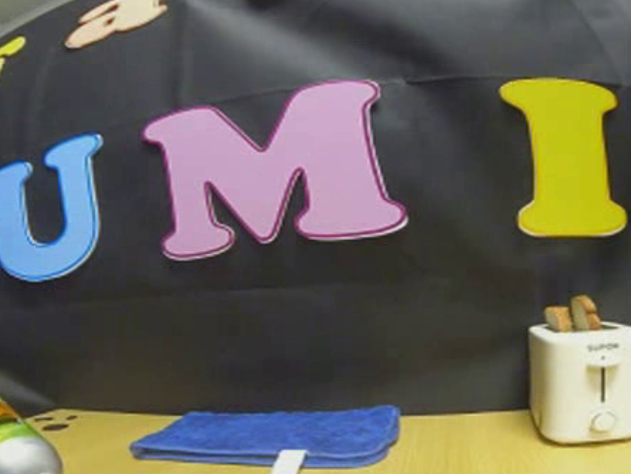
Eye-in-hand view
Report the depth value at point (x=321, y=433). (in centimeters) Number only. 45.7
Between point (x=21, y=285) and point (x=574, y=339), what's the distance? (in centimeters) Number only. 84.7
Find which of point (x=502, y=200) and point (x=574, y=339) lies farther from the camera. point (x=502, y=200)
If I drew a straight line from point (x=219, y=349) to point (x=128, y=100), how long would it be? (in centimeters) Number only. 46.2
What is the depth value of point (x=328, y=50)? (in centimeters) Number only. 51.7
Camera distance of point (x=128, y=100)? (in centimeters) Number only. 57.5
